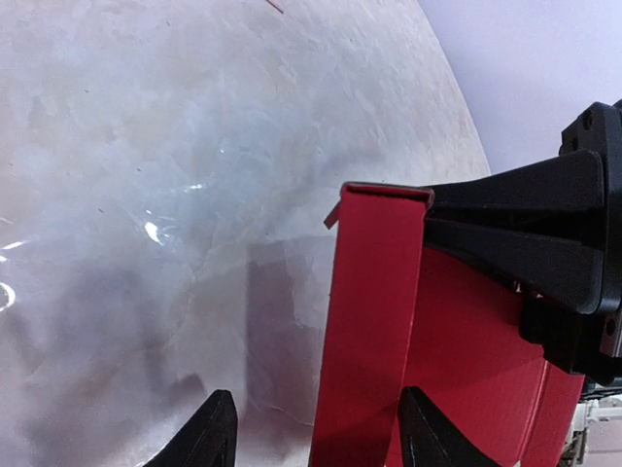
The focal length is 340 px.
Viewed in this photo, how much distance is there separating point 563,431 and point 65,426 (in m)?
0.223

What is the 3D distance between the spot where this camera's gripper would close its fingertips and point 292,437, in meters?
0.078

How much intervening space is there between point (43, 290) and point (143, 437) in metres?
0.066

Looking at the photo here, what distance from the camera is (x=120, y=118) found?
0.123 meters

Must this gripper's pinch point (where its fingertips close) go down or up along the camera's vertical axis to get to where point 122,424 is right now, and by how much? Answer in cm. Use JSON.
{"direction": "down", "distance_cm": 2.0}

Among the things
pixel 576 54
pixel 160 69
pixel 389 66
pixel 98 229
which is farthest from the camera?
pixel 576 54

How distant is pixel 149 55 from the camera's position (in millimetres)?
134

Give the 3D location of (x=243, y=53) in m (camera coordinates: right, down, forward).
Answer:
(-0.039, -0.104, 0.176)

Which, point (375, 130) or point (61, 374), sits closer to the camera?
point (61, 374)

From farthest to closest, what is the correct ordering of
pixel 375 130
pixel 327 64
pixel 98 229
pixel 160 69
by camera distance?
pixel 375 130 > pixel 327 64 > pixel 160 69 > pixel 98 229

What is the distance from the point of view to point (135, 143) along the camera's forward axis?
126 millimetres

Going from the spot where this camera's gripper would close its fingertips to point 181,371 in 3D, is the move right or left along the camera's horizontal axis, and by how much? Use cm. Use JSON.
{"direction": "left", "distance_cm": 5.4}

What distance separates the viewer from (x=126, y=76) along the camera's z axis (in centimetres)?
12.6

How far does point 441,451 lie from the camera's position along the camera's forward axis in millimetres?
60

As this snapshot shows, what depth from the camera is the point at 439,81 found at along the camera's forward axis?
40.7cm

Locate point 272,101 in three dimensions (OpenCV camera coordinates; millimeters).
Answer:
(-23, -75, 185)

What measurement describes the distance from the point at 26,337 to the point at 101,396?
3.5cm

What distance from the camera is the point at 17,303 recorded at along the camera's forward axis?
0.278ft

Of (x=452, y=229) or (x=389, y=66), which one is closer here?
(x=452, y=229)

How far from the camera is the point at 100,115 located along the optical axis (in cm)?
11.6

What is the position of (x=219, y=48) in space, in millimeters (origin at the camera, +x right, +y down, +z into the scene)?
(-51, -101, 164)

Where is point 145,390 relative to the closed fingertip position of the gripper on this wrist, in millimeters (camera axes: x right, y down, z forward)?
(-65, 9, 17)

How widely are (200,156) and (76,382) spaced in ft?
0.355

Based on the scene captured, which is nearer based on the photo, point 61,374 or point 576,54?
point 61,374

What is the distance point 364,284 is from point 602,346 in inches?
3.55

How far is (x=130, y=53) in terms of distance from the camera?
0.128 metres

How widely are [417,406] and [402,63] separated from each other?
1.137 feet
